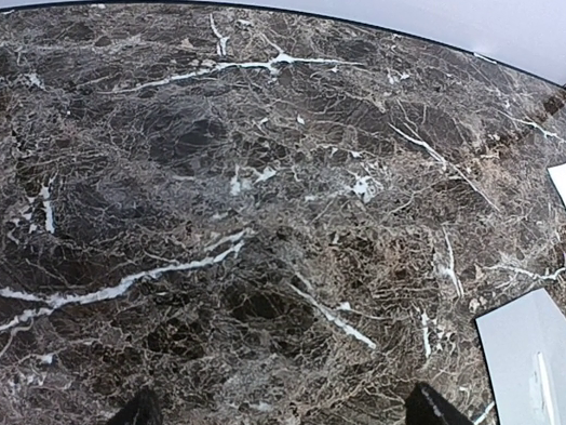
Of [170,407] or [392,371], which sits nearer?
[170,407]

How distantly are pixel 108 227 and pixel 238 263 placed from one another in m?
0.099

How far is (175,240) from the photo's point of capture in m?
0.260

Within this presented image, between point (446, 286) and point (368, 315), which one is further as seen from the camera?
point (446, 286)

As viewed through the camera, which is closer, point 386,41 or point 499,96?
point 386,41

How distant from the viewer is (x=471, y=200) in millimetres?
376

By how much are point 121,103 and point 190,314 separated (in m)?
0.187

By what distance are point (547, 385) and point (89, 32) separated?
61.1 cm

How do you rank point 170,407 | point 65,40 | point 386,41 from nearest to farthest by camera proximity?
1. point 170,407
2. point 65,40
3. point 386,41

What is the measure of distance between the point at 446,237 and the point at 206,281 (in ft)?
0.766

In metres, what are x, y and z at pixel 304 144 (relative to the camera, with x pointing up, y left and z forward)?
(0.061, -0.019, 0.331)

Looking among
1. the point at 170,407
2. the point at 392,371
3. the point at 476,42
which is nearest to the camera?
the point at 170,407

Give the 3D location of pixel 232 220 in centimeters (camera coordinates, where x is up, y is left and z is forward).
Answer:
(-0.6, 3.8, 28.0)

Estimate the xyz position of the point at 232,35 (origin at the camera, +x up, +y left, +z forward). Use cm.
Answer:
(19.0, 5.3, 36.5)

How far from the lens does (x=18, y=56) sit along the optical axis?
0.904 ft

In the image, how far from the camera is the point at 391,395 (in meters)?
0.261

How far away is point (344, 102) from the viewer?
0.371 meters

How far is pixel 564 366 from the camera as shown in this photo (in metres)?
0.319

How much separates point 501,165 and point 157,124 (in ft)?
1.354

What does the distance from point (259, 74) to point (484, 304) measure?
32.1cm

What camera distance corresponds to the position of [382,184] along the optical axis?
342 millimetres

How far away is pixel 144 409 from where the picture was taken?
0.081m

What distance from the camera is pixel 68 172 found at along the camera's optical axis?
25.2cm
